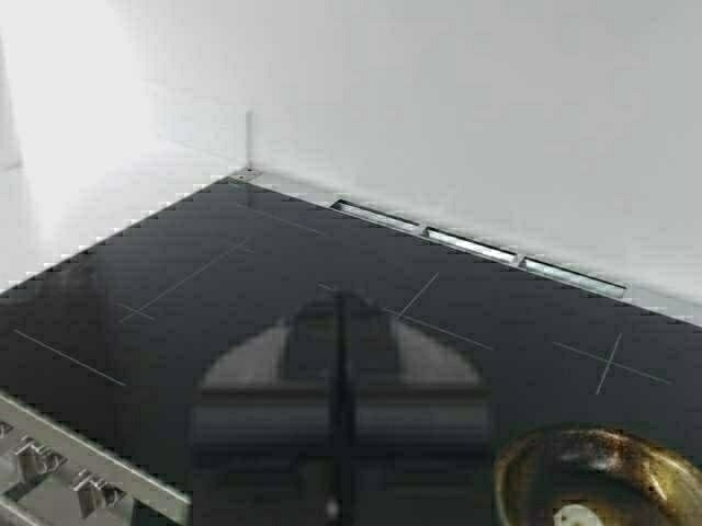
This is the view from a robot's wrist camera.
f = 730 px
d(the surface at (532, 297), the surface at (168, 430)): 47.2 centimeters
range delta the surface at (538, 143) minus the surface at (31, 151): -20.8 centimeters
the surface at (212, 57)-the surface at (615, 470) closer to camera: the surface at (615, 470)
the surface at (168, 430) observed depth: 65.6 centimeters
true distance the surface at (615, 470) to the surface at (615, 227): 36.8 centimeters
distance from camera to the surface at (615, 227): 93.1 centimeters
